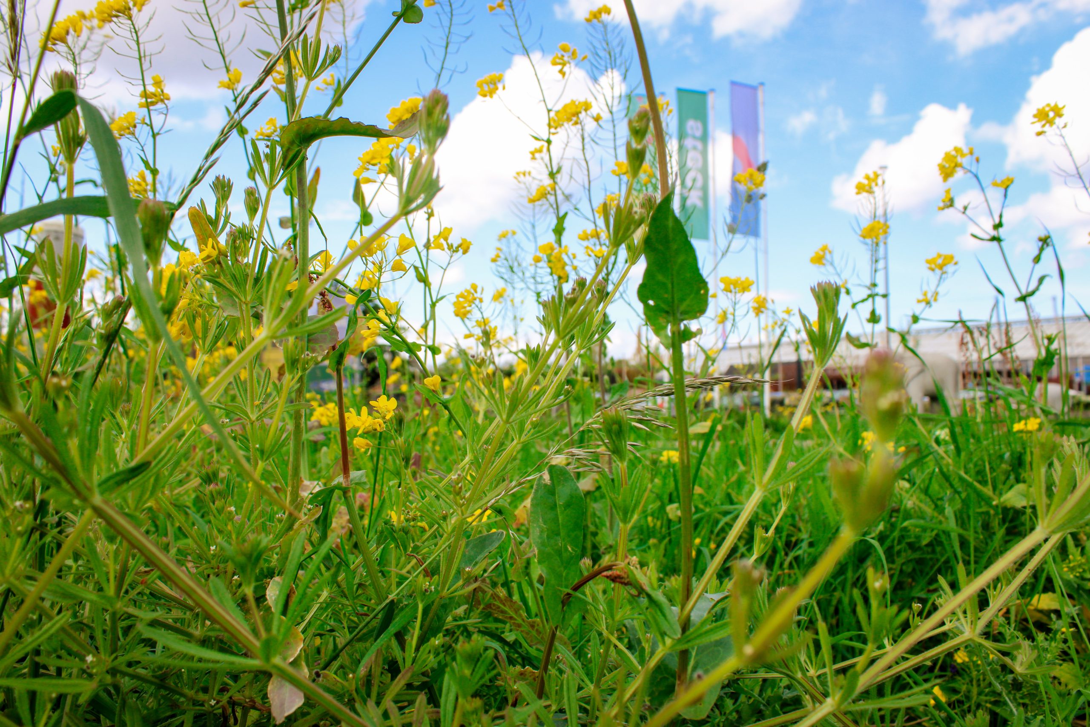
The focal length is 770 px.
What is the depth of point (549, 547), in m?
0.374
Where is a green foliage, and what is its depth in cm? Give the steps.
Location: (670, 274)
Edge pixels: (665, 196), (668, 343)
Span in pixels = √((668 - 665)² + (343 - 196)²) = 147 px
True span ≈ 6.1 cm
Depth = focal length × true span / span in pixels = 770 × 6.1 / 147 = 32.0 cm
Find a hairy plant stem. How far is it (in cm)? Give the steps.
Location: (684, 483)
Edge pixels: (677, 316), (680, 692)
Span in pixels = √((680 - 677)² + (692 - 316)²) = 376 px
True span ≈ 15.4 cm
Depth = focal length × true span / span in pixels = 770 × 15.4 / 376 = 31.5 cm
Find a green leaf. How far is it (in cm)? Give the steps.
Location: (557, 534)
Edge pixels: (557, 466), (558, 624)
Span in pixels = √((558 - 557)² + (624 - 466)²) = 158 px
True span ≈ 7.7 cm
Depth = focal length × true span / span in pixels = 770 × 7.7 / 158 = 37.5 cm
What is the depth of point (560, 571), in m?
0.371
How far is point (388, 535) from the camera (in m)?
0.471
